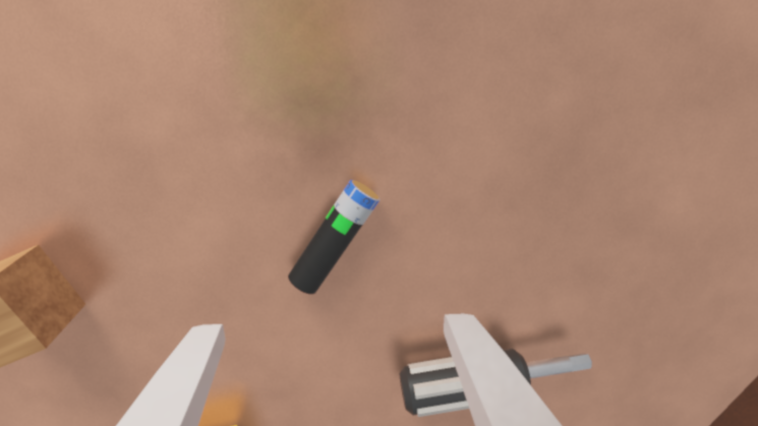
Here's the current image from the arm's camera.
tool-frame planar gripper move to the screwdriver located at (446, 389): Right 1.9 inches; down 2.9 inches
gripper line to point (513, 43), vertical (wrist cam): Up 2.7 inches
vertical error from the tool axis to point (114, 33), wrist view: Up 2.8 inches
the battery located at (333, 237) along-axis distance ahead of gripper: 2.5 inches
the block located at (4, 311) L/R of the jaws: Left
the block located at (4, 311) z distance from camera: 6.4 inches
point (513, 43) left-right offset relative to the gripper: Right 2.7 inches
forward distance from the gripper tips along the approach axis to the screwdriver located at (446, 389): 2.1 inches
